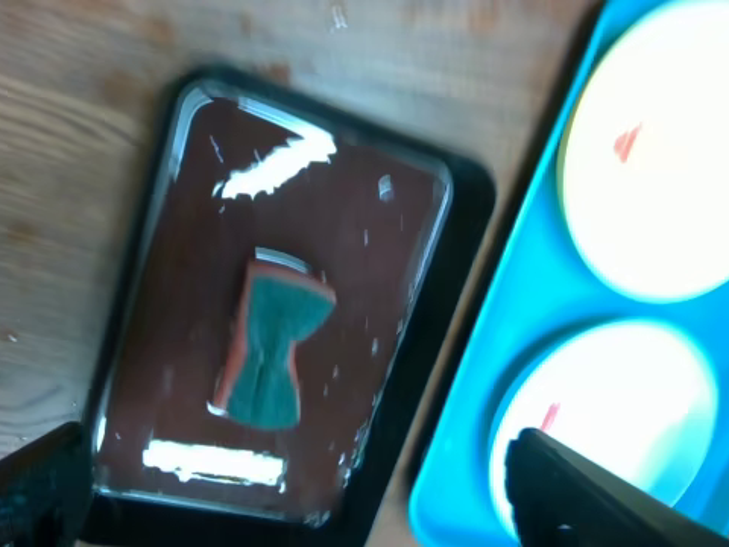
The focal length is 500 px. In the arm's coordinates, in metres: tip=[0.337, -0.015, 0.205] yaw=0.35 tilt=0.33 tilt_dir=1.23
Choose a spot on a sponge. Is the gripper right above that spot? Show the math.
Sponge: pixel (287, 303)
Where the gripper would land: (224, 261)
Gap right in the picture ≈ 0.034 m
Gap up in the picture ≈ -0.021 m
Picture right, in the arm's axes = (cos(yaw), sin(yaw)) = (cos(0.35), sin(0.35)) = (0.939, 0.343)
Picture up, in the arm's axes = (-sin(yaw), cos(yaw)) = (-0.343, 0.939)
Move = gap right × picture right + gap up × picture up = 0.034 × (0.939, 0.343) + (-0.021) × (-0.343, 0.939) = (0.039, -0.008) m
Goal = tip + move = (0.337, -0.015) + (0.039, -0.008) = (0.376, -0.023) m
Distance to move = √(0.039² + (-0.008)²) = 0.040 m
Lined up (within 0.02 m)? 0.040 ≥ 0.02, so no
